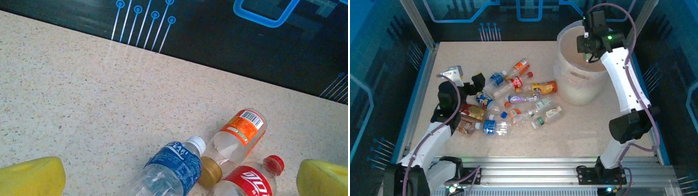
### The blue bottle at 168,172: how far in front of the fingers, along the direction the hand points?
12.6 centimeters

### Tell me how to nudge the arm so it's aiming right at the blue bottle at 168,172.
1.4 centimeters to the left; 13.9 centimeters down

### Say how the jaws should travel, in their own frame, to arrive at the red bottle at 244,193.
7.8 centimeters to the right; 17.6 centimeters down; 12.8 centimeters forward

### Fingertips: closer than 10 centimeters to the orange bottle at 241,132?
No

